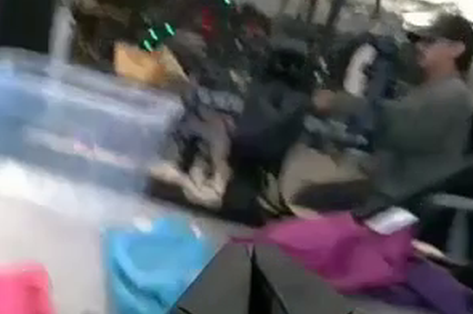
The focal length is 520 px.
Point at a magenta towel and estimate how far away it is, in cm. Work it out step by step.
Pixel: (353, 255)
Opposite edges: (259, 230), (404, 268)
Size in the image = √((404 − 259)² + (268 − 230)²) = 150 px
Physical size ≈ 17.2 cm
Distance from the camera = focal length × physical size ÷ size in the image = 520 × 17.2 ÷ 150 = 59.6 cm
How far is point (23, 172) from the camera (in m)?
0.621
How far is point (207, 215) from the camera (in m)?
0.756
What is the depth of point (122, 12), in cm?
431.5
